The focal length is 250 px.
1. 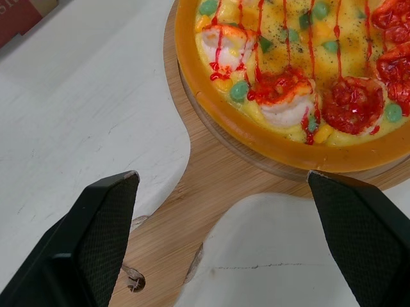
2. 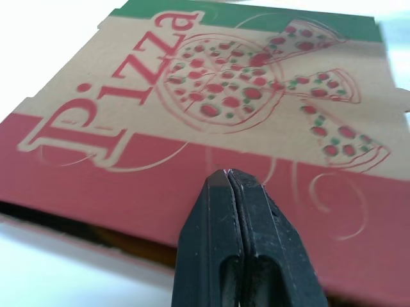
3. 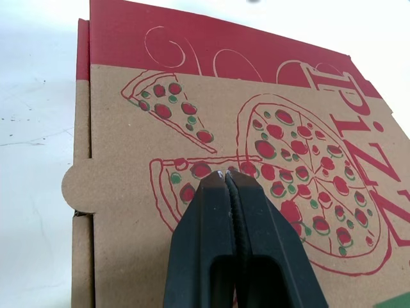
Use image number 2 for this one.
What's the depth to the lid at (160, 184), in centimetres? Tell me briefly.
Around 10.3cm.
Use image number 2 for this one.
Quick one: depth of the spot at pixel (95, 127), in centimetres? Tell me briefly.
Around 12.7cm.
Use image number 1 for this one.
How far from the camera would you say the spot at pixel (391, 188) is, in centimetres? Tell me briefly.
Looks like 13.5cm.
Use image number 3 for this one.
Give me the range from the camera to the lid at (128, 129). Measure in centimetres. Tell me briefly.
10.3cm from the camera.
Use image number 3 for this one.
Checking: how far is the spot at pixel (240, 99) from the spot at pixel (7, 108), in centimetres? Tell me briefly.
approx 15.3cm
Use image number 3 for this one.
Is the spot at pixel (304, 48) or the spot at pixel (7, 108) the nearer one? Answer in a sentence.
It looks like the spot at pixel (7, 108) is nearer.
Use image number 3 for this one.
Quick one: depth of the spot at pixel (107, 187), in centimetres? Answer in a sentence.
It's roughly 8.9cm from the lens.
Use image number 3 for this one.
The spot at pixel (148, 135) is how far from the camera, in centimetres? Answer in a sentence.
The depth is 10.5cm.
